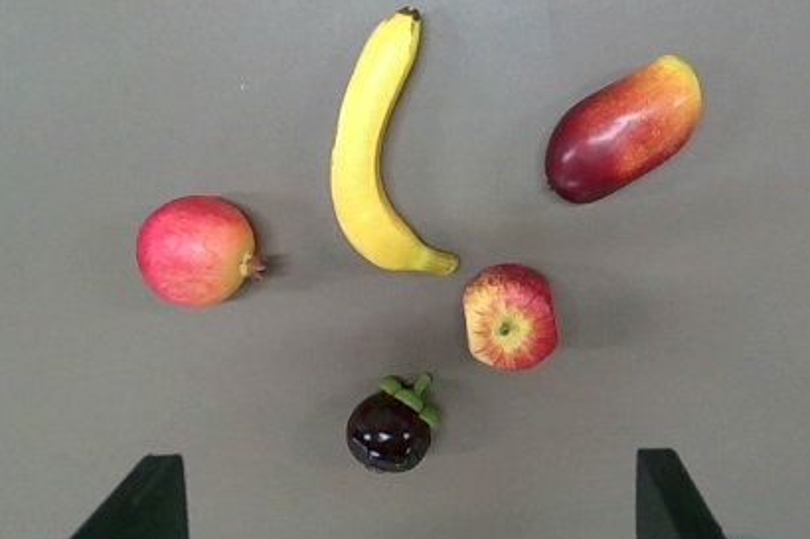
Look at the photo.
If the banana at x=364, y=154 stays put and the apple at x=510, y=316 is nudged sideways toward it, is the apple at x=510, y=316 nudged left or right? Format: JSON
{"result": "left"}
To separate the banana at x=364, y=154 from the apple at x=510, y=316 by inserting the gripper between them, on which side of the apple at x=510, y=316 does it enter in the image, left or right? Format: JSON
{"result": "left"}
